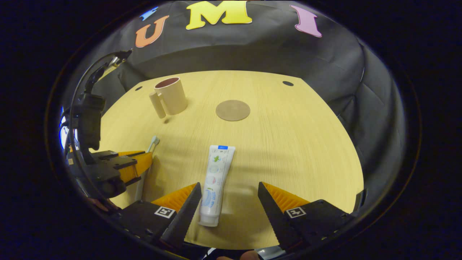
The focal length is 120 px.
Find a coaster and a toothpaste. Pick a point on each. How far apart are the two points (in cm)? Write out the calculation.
Coaster: pixel (233, 110), depth ≈ 30.2 cm
Toothpaste: pixel (216, 180), depth ≈ 16.6 cm
Difference across the image ≈ 15.6 cm
Depth difference = 30.2 − 16.6 = 13.6 cm
Straight-line distance = √(difference across the image² + depth difference²) = √(15.6² + 13.6²) = 20.7 cm
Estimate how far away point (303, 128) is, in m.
0.264
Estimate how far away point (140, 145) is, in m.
0.224
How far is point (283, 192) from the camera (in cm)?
10.8
